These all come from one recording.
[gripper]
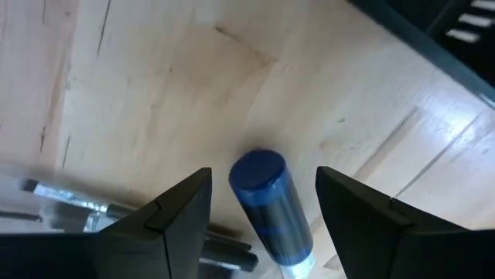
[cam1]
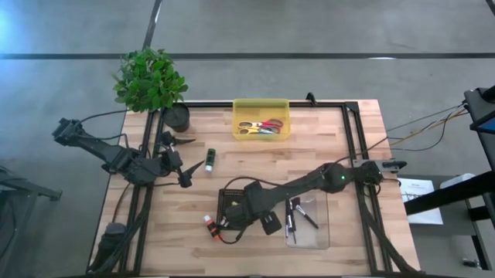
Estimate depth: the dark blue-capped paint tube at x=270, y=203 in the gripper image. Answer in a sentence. The dark blue-capped paint tube at x=270, y=203 in the gripper image has a depth from the camera of 0.131 m.
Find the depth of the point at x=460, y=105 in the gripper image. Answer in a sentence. Looking through the camera, the point at x=460, y=105 in the gripper image is about 0.149 m away.
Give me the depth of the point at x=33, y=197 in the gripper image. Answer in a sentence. Measured from the camera, the point at x=33, y=197 in the gripper image is 0.158 m away.
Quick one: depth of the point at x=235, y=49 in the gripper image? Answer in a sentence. Judging by eye, the point at x=235, y=49 in the gripper image is 0.122 m from the camera.
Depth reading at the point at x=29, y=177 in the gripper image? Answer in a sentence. The depth of the point at x=29, y=177 in the gripper image is 0.151 m.
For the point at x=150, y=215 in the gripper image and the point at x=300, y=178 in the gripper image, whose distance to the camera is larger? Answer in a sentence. Of the point at x=150, y=215 in the gripper image and the point at x=300, y=178 in the gripper image, the one farther from the camera is the point at x=300, y=178 in the gripper image.
